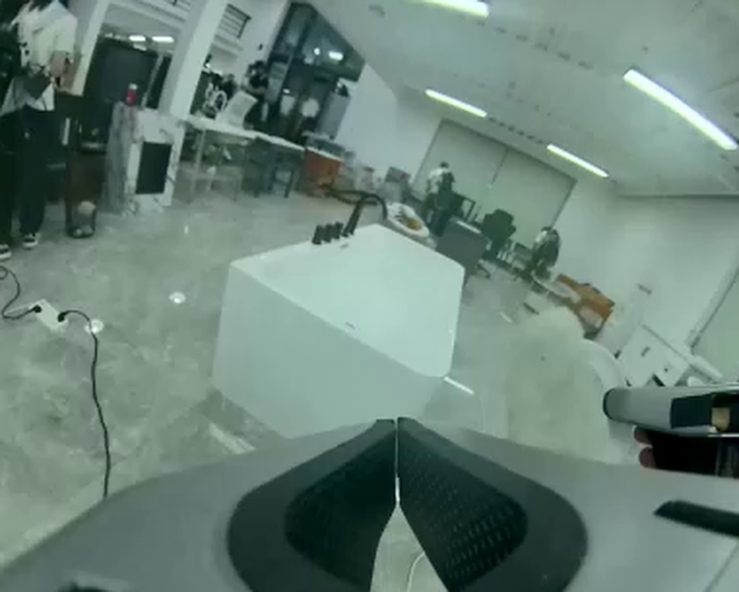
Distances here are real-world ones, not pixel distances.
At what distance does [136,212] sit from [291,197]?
2.460 meters

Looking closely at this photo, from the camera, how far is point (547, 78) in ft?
9.080

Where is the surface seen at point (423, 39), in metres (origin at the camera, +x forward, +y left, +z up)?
(3.217, -0.719, 3.573)

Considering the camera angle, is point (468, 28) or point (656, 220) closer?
point (468, 28)

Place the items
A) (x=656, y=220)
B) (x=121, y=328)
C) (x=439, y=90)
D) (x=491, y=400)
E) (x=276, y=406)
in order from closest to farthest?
(x=276, y=406) → (x=121, y=328) → (x=491, y=400) → (x=656, y=220) → (x=439, y=90)

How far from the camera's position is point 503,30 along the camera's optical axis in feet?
7.403

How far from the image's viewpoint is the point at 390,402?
0.824 meters

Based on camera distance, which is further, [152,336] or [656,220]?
[656,220]

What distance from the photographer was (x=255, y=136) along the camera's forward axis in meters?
2.910

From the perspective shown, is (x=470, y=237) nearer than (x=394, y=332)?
No

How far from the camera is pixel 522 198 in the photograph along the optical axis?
16.952 feet

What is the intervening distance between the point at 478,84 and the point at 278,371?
5196 mm

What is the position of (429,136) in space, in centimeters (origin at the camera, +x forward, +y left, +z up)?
(526.8, -117.3, 315.7)

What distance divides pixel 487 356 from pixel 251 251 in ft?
7.006

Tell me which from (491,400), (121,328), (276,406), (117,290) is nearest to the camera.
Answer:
(276,406)

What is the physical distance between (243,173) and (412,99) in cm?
394.6

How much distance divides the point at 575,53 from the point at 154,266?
4109 mm

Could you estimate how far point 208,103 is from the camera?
8.957 ft

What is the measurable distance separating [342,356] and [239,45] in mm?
9386

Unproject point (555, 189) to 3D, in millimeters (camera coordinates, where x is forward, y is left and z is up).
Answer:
(4871, -3613, 2055)

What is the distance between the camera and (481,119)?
4.897 metres

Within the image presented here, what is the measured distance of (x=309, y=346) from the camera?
869 mm

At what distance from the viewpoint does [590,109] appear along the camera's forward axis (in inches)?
113.68
